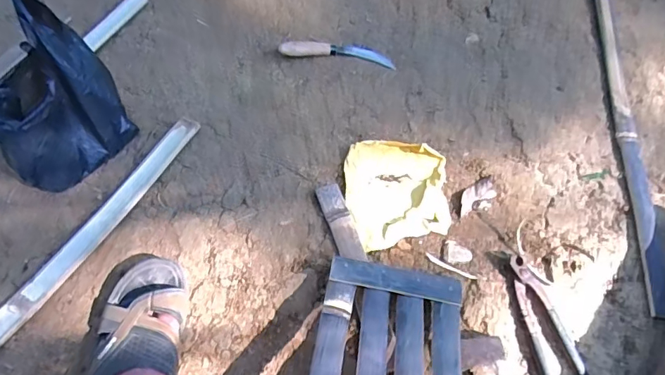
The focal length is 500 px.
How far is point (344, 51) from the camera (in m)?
0.855
